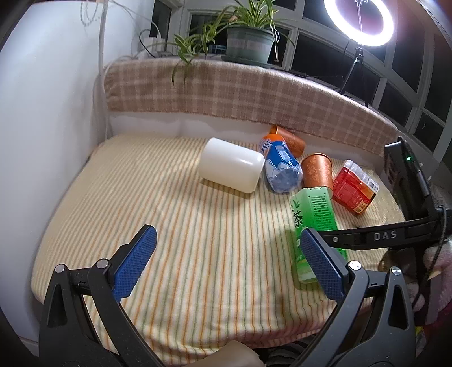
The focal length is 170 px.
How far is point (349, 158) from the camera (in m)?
0.47
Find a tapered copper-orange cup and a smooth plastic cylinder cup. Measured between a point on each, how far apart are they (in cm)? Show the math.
Tapered copper-orange cup: at (295, 144), depth ≈ 38.5 cm
Smooth plastic cylinder cup: at (229, 165), depth ≈ 26.6 cm
Difference in the image plane ≈ 17.1 cm
Depth difference = 38.5 - 26.6 = 11.9 cm
Straight-line distance = √(difference in the image plane² + depth difference²) = √(17.1² + 11.9²) = 20.8 cm
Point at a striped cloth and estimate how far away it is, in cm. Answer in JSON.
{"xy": [219, 281], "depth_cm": 18.1}
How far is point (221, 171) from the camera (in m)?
0.27
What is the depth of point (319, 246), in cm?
8.0
